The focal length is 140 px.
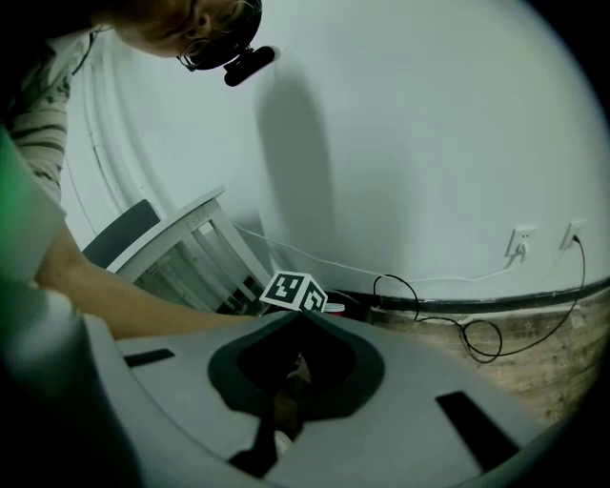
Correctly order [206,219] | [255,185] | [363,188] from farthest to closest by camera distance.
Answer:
[255,185], [206,219], [363,188]

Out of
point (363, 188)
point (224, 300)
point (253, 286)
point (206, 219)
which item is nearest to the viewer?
point (363, 188)

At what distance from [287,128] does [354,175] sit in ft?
0.710

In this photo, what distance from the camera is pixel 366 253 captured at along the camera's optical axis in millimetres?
467

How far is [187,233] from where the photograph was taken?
35.3 cm

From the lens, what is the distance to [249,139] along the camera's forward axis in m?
0.390

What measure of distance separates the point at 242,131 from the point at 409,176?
0.494 m

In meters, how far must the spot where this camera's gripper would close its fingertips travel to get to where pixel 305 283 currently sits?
0.114

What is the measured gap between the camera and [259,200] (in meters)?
0.547

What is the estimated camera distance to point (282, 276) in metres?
0.241

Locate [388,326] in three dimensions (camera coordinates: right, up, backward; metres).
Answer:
(0.374, -0.368, -0.521)

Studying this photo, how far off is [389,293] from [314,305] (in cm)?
47.7

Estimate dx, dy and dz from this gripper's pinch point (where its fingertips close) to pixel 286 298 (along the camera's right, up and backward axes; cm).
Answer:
(-1.6, -3.1, -9.6)

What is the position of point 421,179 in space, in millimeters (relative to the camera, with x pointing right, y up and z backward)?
(272, 141, -259)

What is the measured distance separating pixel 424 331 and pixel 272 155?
860 millimetres

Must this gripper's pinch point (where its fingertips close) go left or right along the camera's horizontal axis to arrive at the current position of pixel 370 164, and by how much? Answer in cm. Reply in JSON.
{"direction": "right", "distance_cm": 16.7}

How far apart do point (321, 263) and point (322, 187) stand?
335 mm

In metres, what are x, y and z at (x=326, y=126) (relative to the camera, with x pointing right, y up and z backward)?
(0.057, 0.269, -0.283)

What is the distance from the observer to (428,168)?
0.237 m

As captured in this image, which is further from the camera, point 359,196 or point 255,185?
point 255,185

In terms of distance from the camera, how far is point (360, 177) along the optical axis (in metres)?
0.330

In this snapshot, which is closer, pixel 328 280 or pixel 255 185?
pixel 255 185

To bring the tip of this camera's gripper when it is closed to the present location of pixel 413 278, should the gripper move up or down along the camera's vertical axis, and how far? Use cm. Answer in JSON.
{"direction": "down", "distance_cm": 7.7}

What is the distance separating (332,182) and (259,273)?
0.412 metres

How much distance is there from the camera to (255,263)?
20.92 inches

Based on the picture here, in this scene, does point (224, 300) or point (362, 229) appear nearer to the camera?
point (362, 229)

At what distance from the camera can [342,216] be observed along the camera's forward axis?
428 mm
